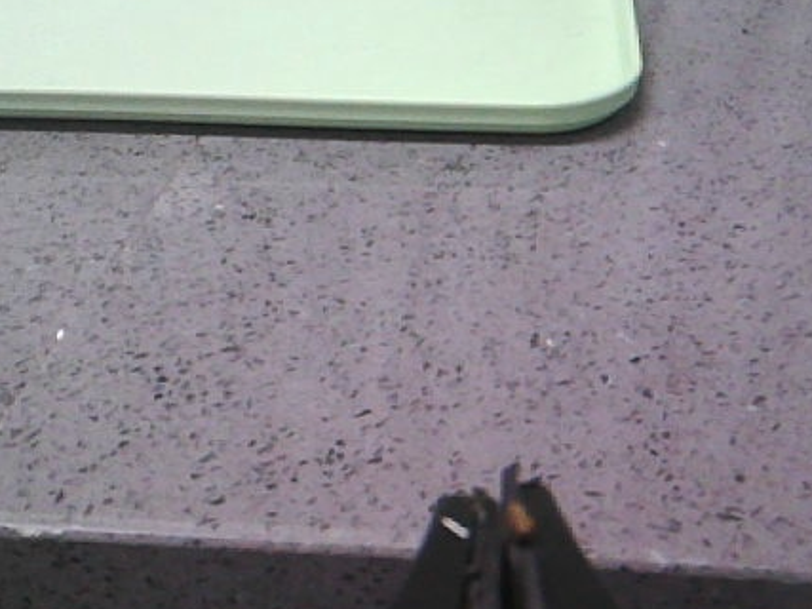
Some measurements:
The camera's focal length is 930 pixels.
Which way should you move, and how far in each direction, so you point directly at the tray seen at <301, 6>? 7.8 centimetres to the left; 5.1 centimetres up
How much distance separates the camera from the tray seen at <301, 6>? 38.5 centimetres
